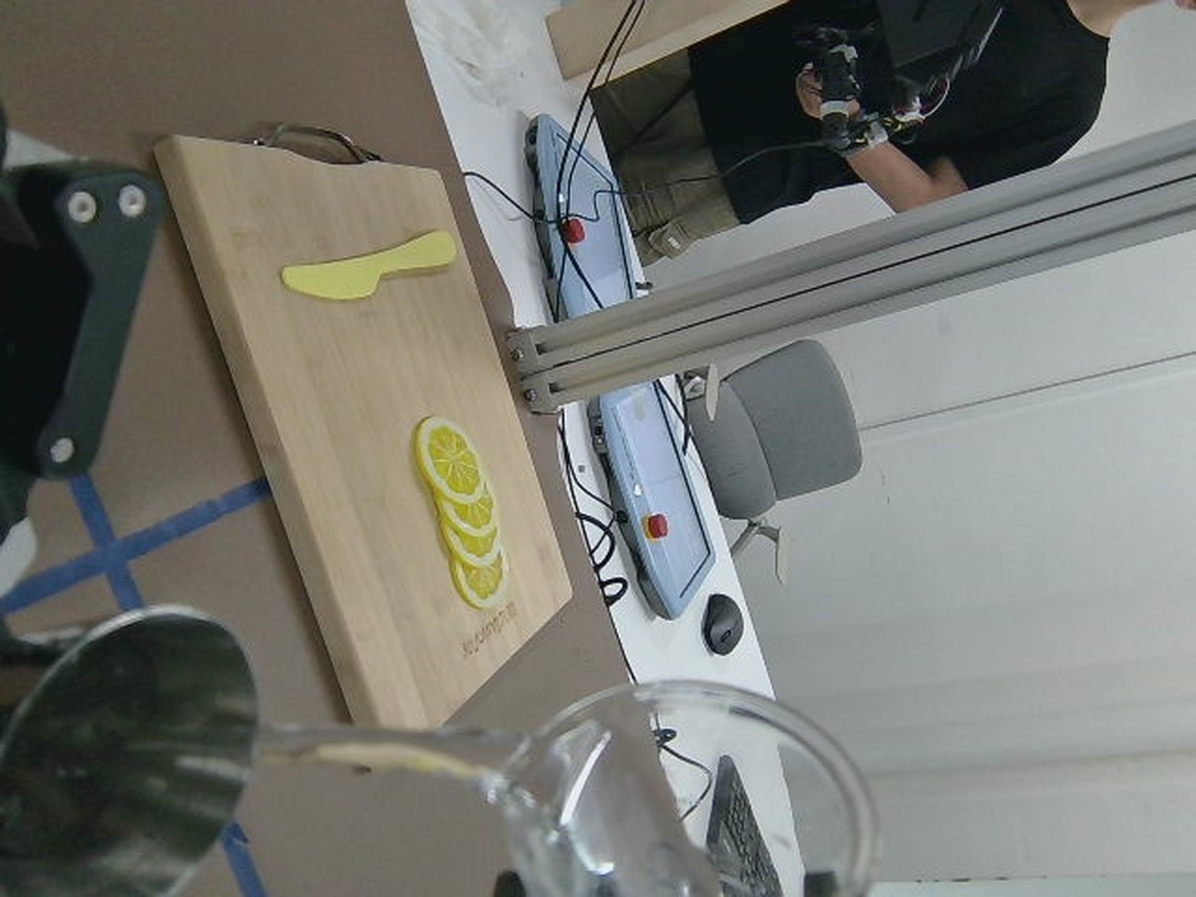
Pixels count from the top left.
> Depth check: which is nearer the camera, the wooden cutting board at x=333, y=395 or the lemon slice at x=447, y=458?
the wooden cutting board
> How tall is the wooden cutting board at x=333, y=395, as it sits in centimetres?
around 1.9 cm
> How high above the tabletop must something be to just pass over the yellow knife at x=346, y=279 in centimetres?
around 2.2 cm
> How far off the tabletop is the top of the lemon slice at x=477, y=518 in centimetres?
around 2.7 cm
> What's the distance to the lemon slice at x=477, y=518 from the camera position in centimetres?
around 53.9 cm
